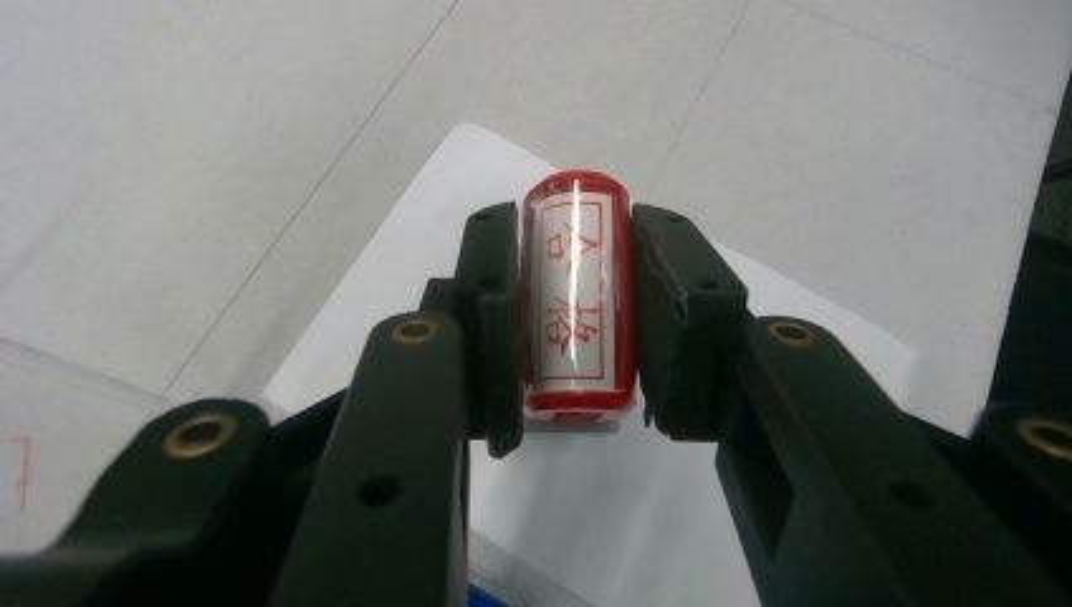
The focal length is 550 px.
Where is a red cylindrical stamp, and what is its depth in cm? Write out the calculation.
Position in the image: (577, 297)
Edges: (578, 170), (578, 421)
Size in pixels = 421 - 170 = 251 px
Physical size: about 4.9 cm
Depth = focal length * physical size / size in pixels = 550 * 4.9 / 251 = 10.7 cm
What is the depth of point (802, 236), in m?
0.17
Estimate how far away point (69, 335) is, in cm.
15.3
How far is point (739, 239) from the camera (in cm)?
16.5
